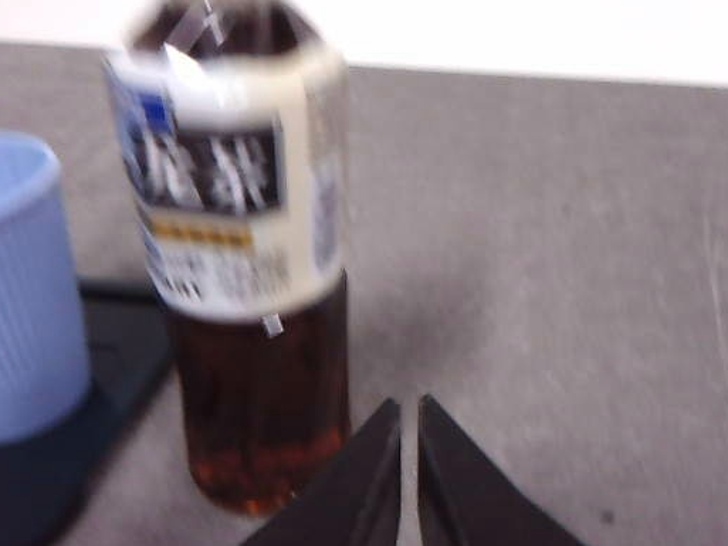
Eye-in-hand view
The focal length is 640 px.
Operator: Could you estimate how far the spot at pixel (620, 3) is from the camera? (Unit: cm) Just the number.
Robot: 60.5
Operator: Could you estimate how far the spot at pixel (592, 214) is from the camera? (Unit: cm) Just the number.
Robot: 42.6
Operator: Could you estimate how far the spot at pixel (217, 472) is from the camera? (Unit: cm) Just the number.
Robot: 23.8
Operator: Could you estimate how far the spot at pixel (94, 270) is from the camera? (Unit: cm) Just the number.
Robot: 37.6
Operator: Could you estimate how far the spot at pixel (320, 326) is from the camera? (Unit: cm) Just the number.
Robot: 20.6
